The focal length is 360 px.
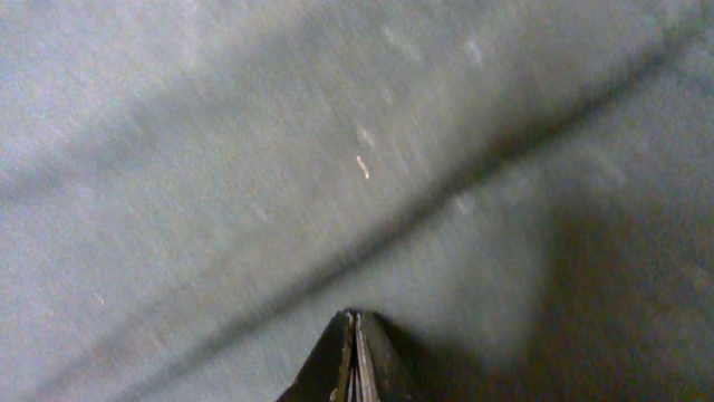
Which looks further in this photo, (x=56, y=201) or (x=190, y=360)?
(x=56, y=201)

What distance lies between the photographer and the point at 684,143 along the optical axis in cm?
7.9

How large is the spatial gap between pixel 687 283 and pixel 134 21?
0.202 m

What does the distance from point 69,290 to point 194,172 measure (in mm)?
80

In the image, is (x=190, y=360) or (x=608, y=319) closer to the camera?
(x=608, y=319)

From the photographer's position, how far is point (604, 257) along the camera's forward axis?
0.082 m

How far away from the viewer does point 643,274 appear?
7.9cm

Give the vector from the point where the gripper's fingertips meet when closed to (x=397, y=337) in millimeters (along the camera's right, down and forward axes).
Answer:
(12, 2, 2)

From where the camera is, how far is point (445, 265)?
0.095 metres

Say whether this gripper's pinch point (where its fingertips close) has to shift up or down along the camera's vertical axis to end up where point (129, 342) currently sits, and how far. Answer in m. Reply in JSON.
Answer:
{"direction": "down", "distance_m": 0.019}

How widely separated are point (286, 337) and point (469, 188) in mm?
70

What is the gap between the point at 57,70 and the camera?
168mm

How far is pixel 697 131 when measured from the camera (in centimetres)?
7.8

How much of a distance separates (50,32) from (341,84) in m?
0.161

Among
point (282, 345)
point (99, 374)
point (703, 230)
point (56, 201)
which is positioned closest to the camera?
point (703, 230)

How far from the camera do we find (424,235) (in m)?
0.098

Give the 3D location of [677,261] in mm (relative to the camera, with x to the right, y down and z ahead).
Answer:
(70, 13, 77)

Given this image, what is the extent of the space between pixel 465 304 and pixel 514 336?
0.043ft

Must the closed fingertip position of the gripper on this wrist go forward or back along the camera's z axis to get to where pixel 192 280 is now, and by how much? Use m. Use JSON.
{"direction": "forward", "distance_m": 0.031}

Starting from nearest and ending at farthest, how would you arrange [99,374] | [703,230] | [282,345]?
[703,230]
[282,345]
[99,374]

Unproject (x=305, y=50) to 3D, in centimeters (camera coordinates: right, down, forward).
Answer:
(-1.6, -4.8, 11.8)

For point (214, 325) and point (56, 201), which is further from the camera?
point (56, 201)

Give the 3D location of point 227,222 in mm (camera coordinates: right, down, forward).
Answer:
(-43, 8, 123)

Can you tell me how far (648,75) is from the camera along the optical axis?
0.082 meters

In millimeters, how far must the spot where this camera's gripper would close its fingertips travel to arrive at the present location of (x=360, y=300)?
10

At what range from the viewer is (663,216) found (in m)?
0.079

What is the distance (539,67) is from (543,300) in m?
0.058
